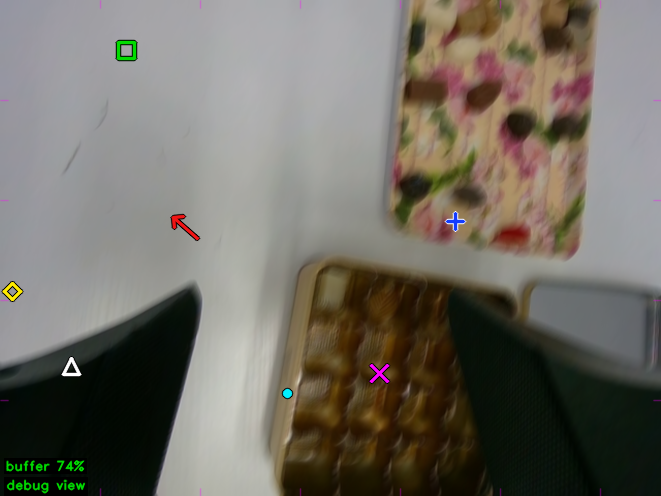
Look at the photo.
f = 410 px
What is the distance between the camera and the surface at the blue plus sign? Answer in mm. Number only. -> 385
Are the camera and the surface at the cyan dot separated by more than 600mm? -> Nope
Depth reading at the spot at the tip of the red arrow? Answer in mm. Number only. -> 322
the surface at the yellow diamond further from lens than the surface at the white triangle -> Yep
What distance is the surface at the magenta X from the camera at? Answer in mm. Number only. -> 340
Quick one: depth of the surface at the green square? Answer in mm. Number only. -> 316
